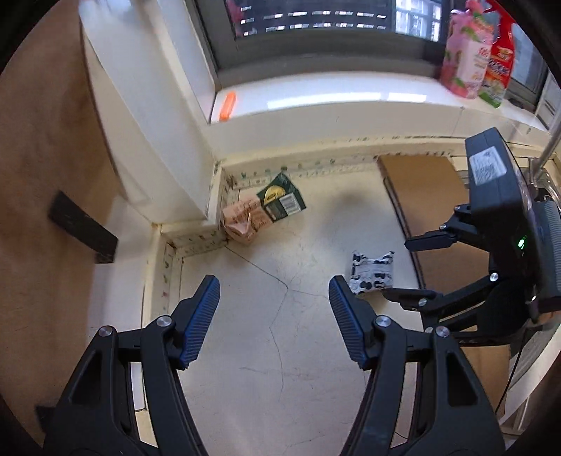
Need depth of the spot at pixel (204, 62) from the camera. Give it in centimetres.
29.1 cm

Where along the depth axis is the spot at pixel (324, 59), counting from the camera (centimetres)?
30.1 cm

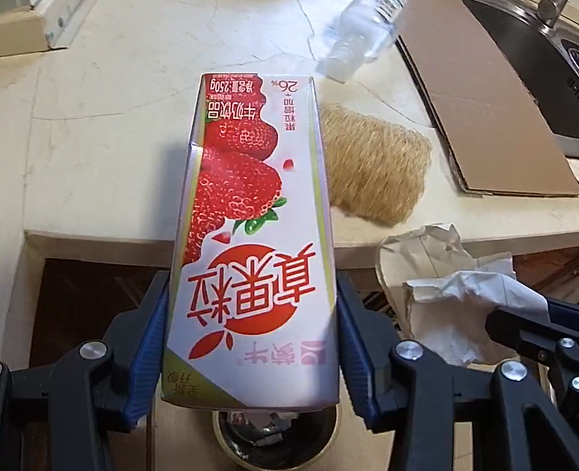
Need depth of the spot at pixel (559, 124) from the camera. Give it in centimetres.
37.5 cm

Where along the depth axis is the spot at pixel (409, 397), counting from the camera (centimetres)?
6.9 cm

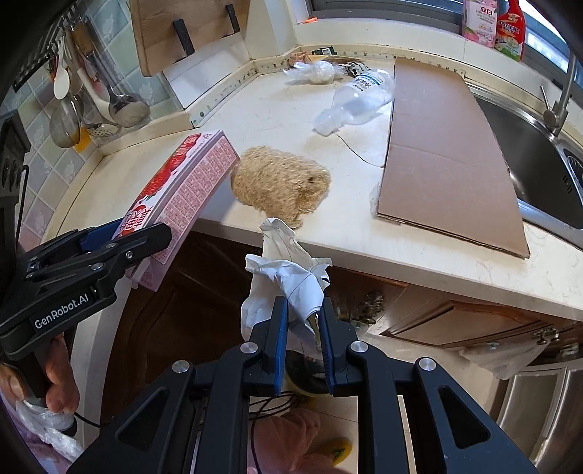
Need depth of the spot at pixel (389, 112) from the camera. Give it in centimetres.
22.6 cm

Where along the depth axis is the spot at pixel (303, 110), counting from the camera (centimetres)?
25.6 cm

